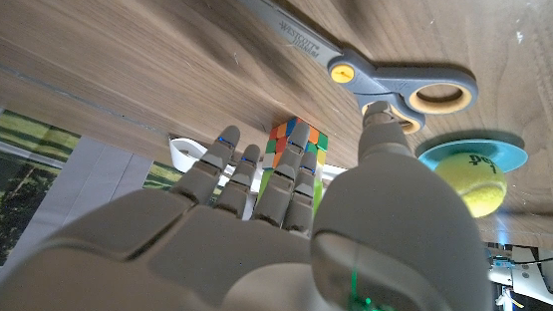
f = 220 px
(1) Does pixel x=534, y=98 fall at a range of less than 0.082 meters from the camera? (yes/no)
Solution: no
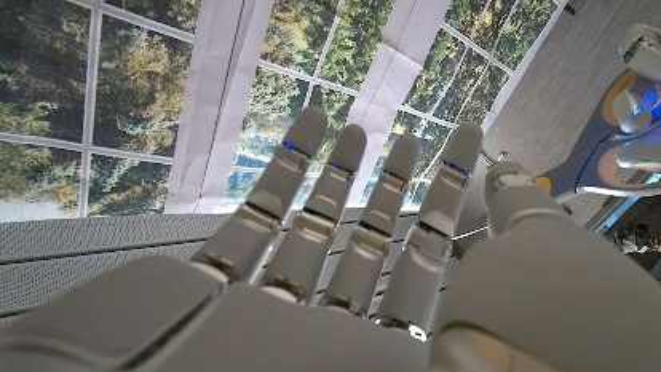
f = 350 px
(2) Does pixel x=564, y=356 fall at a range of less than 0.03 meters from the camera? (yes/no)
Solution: no
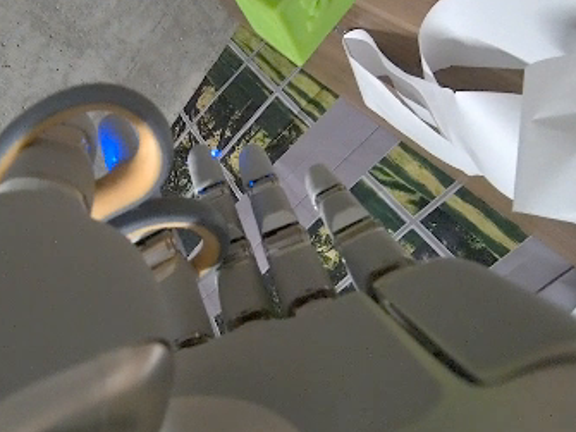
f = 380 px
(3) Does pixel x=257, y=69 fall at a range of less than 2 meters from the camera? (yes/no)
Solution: yes
